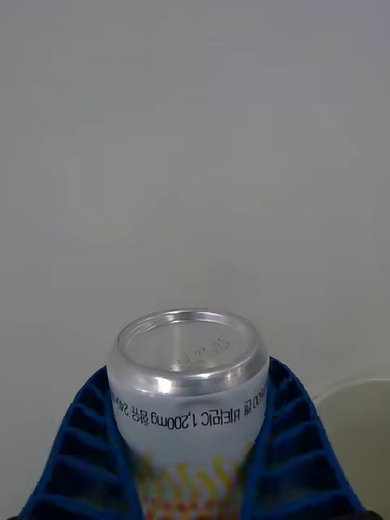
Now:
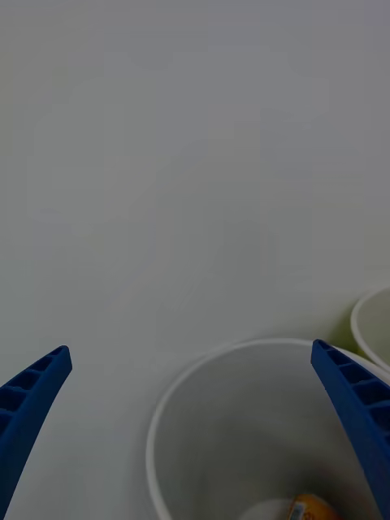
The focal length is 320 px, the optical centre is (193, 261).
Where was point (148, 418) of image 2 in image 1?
out of view
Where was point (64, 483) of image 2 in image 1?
out of view
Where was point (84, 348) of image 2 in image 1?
out of view
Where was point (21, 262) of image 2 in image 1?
out of view
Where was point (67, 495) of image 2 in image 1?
out of view
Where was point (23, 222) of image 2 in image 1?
out of view
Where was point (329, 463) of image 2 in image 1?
out of view
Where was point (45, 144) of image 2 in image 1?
out of view
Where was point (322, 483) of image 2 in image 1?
out of view
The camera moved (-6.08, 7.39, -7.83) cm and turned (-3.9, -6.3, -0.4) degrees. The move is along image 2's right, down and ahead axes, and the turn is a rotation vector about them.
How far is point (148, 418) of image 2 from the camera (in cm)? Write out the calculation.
Same point in image 1: out of view, so can't triangulate
Estimated depth ≈ 31.1 cm
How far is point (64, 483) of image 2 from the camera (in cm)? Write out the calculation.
Same point in image 1: out of view, so can't triangulate
Estimated depth ≈ 30.1 cm
